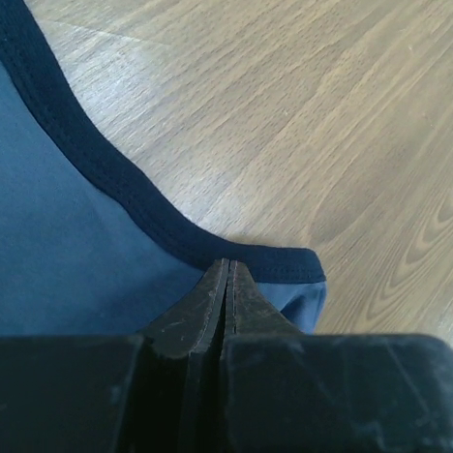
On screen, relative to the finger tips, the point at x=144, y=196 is higher.
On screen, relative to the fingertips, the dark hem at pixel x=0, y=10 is higher.
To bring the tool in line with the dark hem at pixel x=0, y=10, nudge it left.
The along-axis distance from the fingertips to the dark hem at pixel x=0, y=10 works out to 4.1 centimeters.
